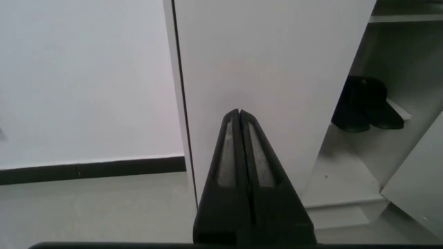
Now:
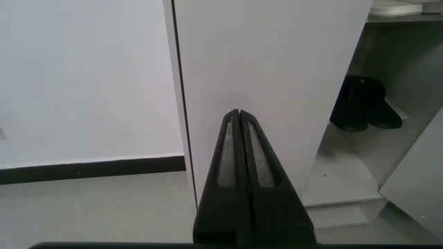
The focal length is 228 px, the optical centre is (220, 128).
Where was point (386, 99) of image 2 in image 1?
[388, 100]
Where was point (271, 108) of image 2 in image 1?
[272, 109]
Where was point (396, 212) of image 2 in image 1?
[397, 213]
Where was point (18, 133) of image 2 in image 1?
[18, 134]
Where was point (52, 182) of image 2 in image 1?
[52, 182]
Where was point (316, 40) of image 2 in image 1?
[318, 40]
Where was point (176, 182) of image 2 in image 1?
[177, 182]
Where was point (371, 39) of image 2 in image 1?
[372, 39]
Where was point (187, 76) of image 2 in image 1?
[187, 76]
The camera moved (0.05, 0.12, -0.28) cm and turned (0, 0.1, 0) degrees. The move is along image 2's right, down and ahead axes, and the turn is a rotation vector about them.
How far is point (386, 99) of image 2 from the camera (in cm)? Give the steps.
In image 1: (388, 100)
Lens distortion: small
Corrected for the turn = (388, 100) rotated by (0, -0.1, 0) degrees = (387, 100)
Shift in x = 387 - 386 = 1 px, too small to triangulate
Estimated depth ≈ 50.6 cm
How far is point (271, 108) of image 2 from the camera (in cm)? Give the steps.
In image 1: (272, 109)
Lens distortion: small
Corrected for the turn = (272, 109) rotated by (0, -0.1, 0) degrees = (272, 109)
Shift in x = 272 - 271 = 1 px, too small to triangulate
Estimated depth ≈ 31.8 cm
